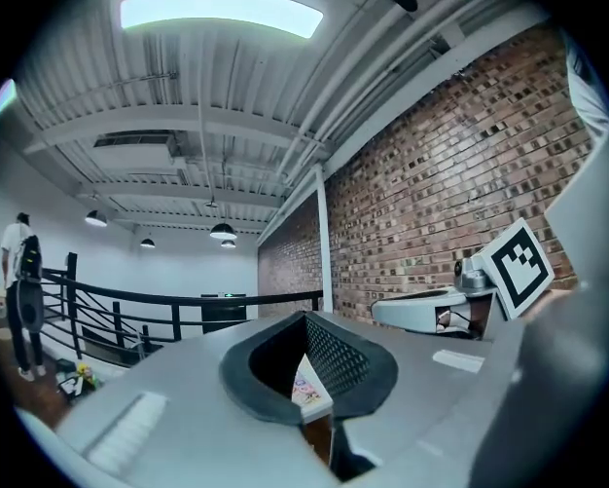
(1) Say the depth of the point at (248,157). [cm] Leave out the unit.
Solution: 210.4
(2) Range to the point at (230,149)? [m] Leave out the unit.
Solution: 1.881
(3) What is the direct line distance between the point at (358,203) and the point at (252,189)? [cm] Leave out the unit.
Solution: 254.7
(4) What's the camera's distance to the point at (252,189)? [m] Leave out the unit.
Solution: 3.073
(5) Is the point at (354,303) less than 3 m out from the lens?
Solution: yes
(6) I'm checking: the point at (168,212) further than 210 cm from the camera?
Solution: yes
